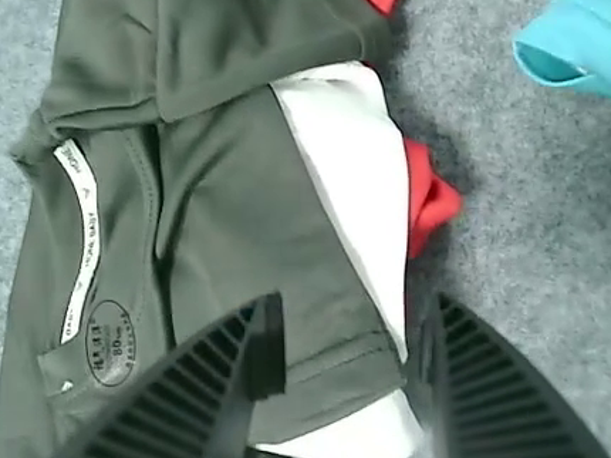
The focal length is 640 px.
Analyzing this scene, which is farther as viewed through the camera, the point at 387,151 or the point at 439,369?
the point at 387,151

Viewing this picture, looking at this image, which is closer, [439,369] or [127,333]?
[439,369]

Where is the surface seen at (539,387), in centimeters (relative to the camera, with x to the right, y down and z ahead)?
(3.4, 2.3, 9.7)

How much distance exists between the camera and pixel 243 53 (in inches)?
8.48

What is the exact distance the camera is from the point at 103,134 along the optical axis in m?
0.224

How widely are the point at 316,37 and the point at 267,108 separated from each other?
0.031 meters

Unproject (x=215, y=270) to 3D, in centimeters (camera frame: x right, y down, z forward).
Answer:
(-2.9, 1.3, 20.8)

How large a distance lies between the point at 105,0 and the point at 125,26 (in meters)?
0.013

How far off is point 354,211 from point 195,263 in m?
0.054

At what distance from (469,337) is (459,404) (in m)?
0.019

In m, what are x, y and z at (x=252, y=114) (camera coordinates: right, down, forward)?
(-0.018, -0.038, 0.213)

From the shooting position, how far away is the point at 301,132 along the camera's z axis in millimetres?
211

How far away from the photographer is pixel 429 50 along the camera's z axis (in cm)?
23.8

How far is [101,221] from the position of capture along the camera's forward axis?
22.4cm

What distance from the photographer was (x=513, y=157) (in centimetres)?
23.1

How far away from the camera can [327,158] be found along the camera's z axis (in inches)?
8.17

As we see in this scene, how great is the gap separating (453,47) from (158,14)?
0.107 meters

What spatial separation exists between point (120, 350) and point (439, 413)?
0.149 meters

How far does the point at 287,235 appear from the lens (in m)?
0.203

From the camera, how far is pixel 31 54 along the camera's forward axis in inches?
12.34

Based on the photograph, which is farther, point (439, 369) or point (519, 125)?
point (519, 125)
